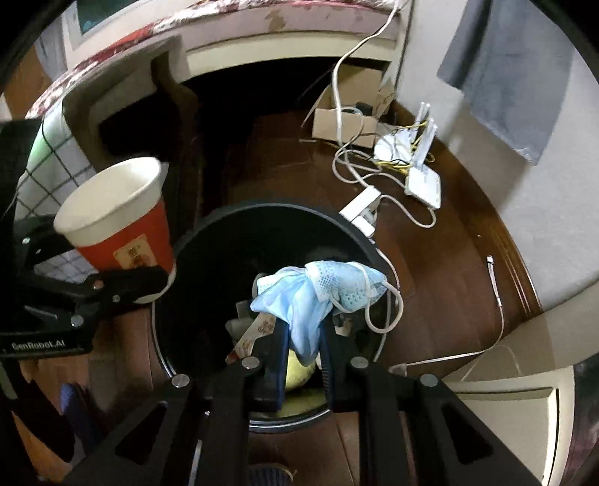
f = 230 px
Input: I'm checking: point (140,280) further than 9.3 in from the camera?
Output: No
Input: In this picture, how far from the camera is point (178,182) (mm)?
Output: 490 mm
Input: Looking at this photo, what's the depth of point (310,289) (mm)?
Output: 107 mm
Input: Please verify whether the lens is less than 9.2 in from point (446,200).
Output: No
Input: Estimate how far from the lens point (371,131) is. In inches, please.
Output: 23.9 in
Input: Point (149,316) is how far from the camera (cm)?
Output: 43.1 cm
